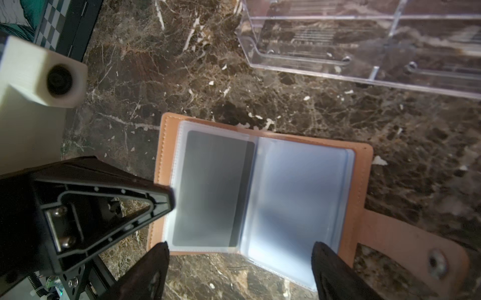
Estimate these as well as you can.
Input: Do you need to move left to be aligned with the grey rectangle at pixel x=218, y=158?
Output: Yes
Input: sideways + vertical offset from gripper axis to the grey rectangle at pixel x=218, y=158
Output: Left 1.7cm and up 2.7cm.
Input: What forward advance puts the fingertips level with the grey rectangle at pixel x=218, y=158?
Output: 5.2cm.
